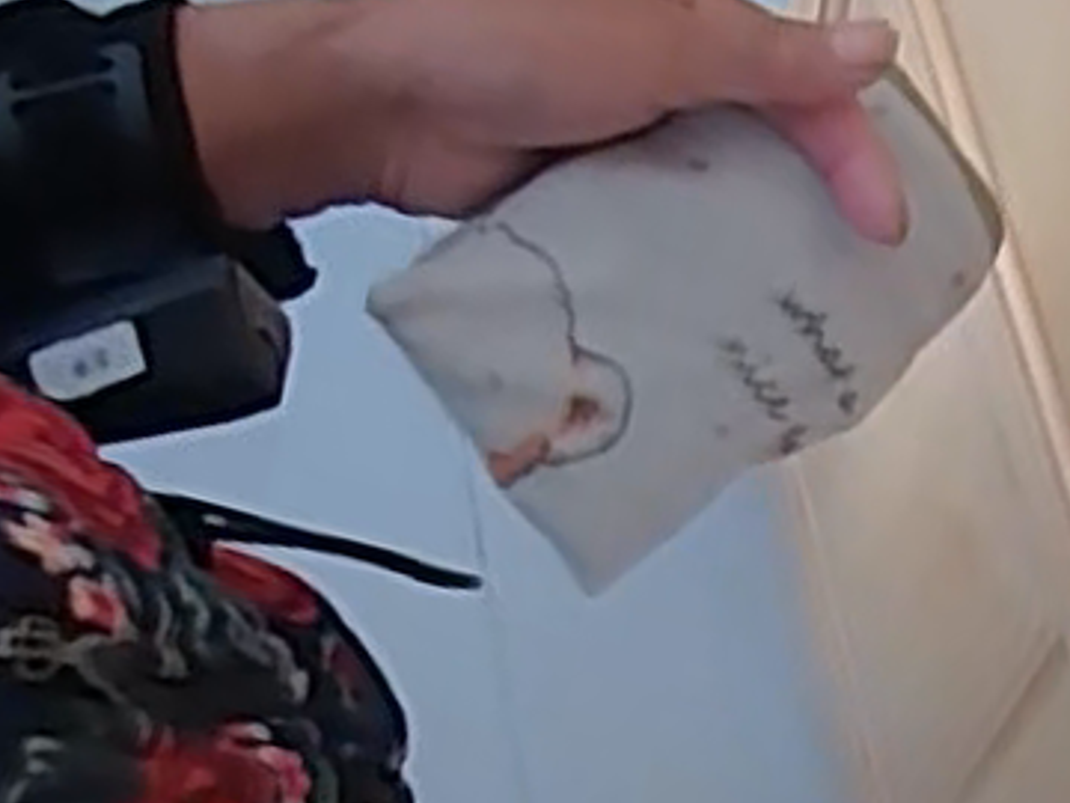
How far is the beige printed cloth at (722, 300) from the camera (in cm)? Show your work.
Opposite edges: (479, 458), (954, 141)
Physical span: about 13.7 cm
Span in the image = sqrt((954 - 479)^2 + (458 - 141)^2) = 571 px
Focal length: about 2030 px
Distance from the camera = focal length * physical span / span in the image = 2030 * 13.7 / 571 = 48.7 cm
